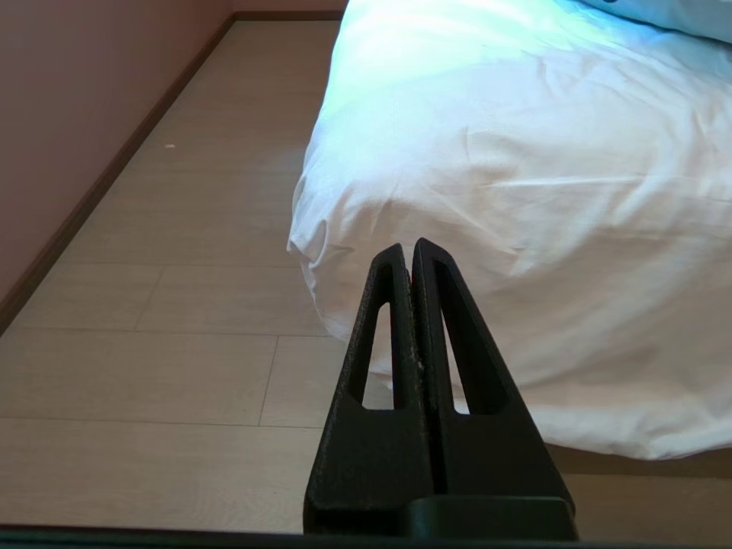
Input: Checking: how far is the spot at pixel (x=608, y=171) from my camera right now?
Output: 0.378 m
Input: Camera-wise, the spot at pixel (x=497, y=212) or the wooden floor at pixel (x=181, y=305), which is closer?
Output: The spot at pixel (x=497, y=212)
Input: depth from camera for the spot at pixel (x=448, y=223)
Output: 0.386 m
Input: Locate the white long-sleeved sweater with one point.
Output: Not in frame
